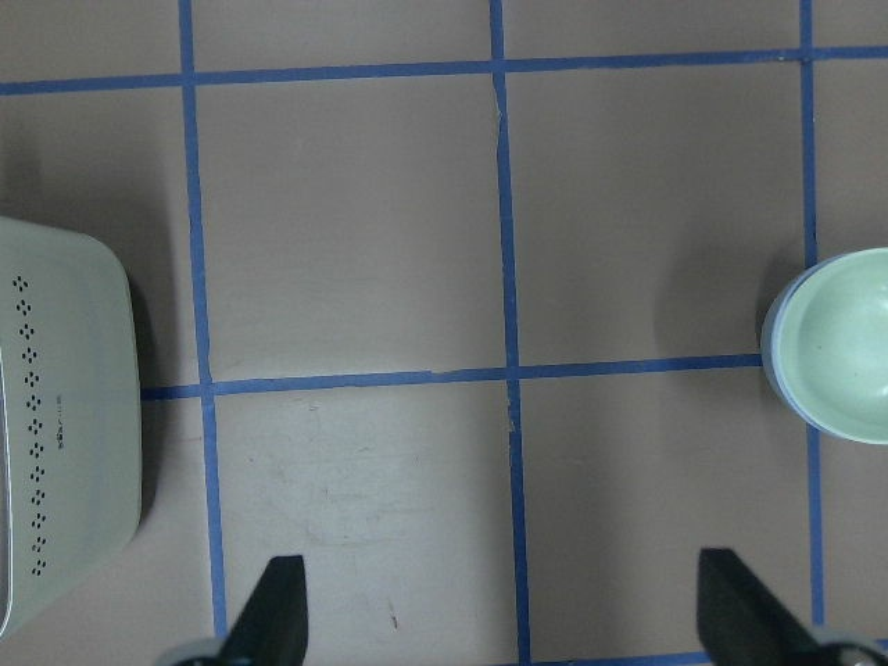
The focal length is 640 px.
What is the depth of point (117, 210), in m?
0.493
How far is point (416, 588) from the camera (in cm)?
51.0
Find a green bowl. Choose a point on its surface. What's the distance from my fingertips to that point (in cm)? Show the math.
Where the fingertips would meet: at (497, 565), depth ≈ 16.0 cm
Green bowl: at (824, 333), depth ≈ 50.1 cm
Forward = object depth - fingertip depth = 50.1 - 16.0 = 34.1 cm
Right of the fingertips ≈ 28.1 cm
Down from the fingertips ≈ -5.7 cm
Total distance = √(forward² + right² + down²) = √(34.1² + 28.1² + (-5.7)²) = 44.6 cm
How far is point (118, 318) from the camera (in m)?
0.459
